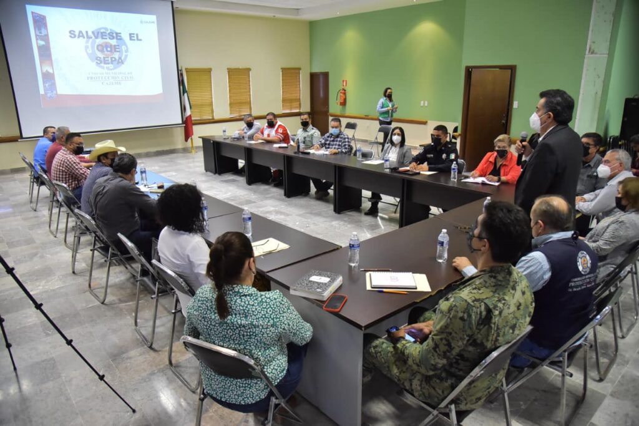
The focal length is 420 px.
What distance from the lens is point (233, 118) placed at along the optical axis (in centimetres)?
1127

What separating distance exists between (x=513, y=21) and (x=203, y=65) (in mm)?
7041

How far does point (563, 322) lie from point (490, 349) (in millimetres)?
696

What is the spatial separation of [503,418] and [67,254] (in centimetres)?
432

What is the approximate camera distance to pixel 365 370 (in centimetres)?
218

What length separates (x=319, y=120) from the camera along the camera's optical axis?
12.8 meters

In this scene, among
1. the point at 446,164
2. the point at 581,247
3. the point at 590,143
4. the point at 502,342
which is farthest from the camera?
the point at 446,164

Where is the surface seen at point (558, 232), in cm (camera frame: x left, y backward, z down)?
(-121, -212, 10)

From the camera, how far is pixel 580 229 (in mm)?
3777

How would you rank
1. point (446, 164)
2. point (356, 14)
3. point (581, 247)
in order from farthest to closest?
point (356, 14), point (446, 164), point (581, 247)

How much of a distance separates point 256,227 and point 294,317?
1.48 m

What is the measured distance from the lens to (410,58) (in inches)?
388

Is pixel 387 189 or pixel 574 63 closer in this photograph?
pixel 387 189

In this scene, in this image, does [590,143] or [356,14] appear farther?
[356,14]

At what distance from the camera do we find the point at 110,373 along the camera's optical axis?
8.54 ft

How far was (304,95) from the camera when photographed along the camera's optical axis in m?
12.7

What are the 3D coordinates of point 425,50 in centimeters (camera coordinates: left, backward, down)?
(-241, -952, -367)

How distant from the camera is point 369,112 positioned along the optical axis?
11203mm

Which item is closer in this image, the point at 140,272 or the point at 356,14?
the point at 140,272

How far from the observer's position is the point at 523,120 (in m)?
7.37

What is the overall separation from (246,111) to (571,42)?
7744 mm

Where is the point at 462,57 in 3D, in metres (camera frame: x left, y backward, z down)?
(-2.75, -8.09, -2.99)

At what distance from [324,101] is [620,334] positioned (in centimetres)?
1052
